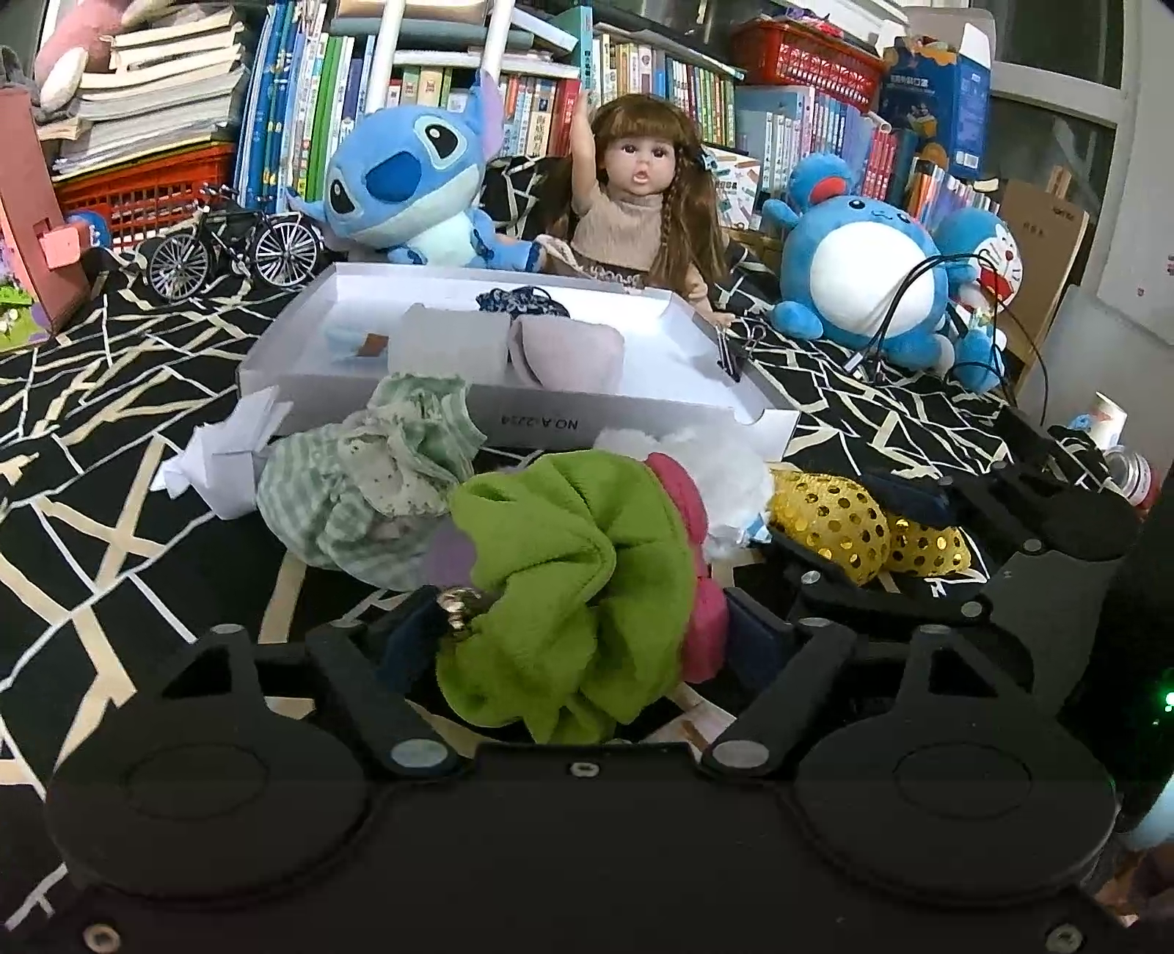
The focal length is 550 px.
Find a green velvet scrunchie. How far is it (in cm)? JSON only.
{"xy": [572, 579], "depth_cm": 12.2}
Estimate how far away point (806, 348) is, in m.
0.52
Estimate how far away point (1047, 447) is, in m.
0.40
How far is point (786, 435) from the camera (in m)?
0.30
